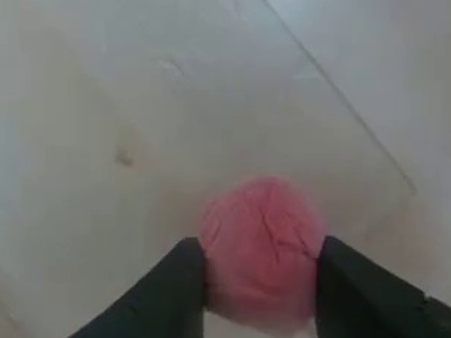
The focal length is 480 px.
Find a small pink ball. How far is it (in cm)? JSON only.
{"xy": [257, 236], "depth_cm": 10.0}
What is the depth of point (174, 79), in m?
0.115
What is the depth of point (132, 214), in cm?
11.7
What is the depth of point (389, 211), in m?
0.117
